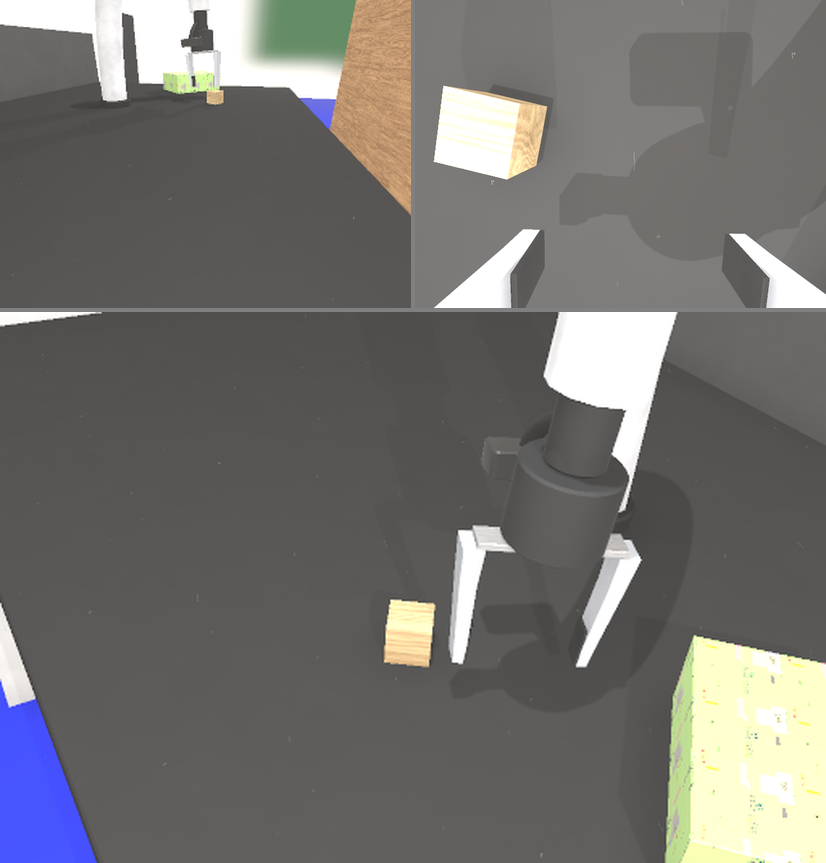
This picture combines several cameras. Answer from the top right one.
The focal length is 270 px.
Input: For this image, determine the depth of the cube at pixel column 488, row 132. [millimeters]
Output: around 134 mm
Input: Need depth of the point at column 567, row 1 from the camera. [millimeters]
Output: around 160 mm
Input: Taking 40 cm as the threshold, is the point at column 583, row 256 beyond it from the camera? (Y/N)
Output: N
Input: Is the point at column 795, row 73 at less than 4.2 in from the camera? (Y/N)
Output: N
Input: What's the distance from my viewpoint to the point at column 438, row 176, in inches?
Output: around 7.1 in
